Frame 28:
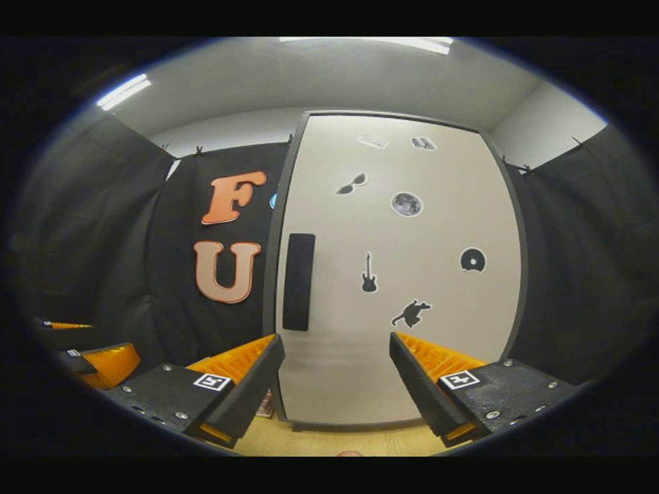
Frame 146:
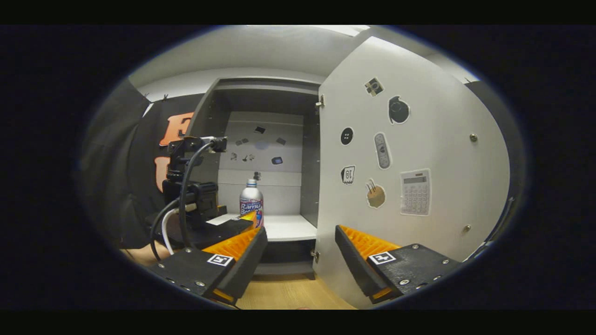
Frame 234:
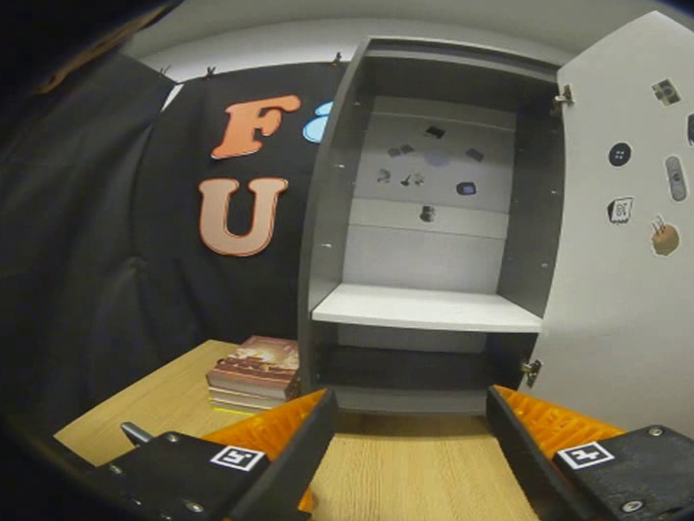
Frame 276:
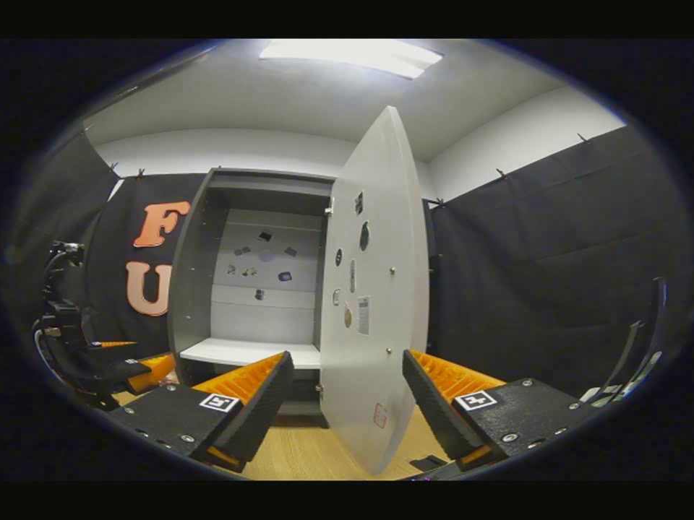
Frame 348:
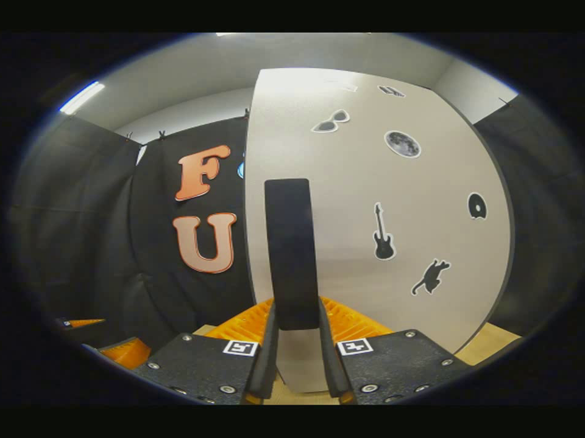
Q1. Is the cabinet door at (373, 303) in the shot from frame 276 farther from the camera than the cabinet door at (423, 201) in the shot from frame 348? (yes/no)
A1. yes

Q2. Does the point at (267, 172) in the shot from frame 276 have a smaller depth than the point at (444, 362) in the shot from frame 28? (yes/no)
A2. no

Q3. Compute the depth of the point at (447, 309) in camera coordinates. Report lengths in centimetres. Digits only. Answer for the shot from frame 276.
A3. 110.7

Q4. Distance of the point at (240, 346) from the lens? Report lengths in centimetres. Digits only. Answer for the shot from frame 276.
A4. 66.7

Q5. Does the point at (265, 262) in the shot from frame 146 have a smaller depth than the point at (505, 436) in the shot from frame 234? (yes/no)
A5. no

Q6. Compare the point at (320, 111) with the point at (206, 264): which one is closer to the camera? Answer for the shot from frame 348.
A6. point at (320, 111)

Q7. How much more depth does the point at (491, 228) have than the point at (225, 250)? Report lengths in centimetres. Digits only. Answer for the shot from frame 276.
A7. 17.6

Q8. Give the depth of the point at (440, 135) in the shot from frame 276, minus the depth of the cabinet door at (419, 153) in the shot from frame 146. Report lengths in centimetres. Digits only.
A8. 201.5

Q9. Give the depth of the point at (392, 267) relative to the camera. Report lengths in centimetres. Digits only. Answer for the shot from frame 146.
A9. 5.4

